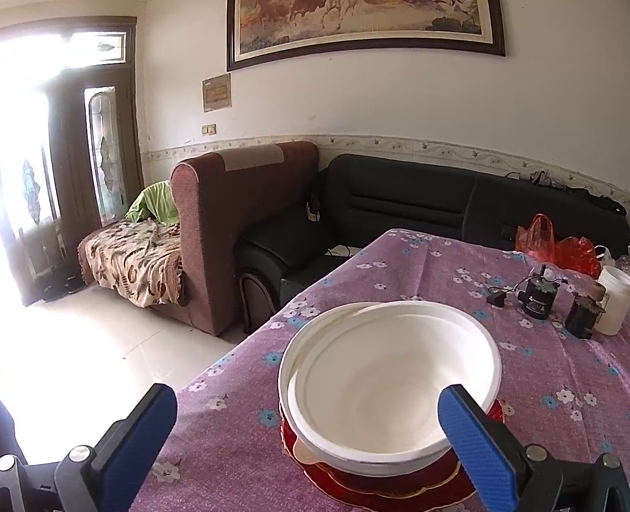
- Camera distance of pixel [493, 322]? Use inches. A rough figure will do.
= 17
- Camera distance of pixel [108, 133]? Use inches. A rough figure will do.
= 95
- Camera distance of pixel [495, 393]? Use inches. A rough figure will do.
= 6
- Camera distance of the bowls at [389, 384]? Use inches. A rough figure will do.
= 9
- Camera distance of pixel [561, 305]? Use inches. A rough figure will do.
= 18
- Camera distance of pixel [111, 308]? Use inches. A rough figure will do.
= 71
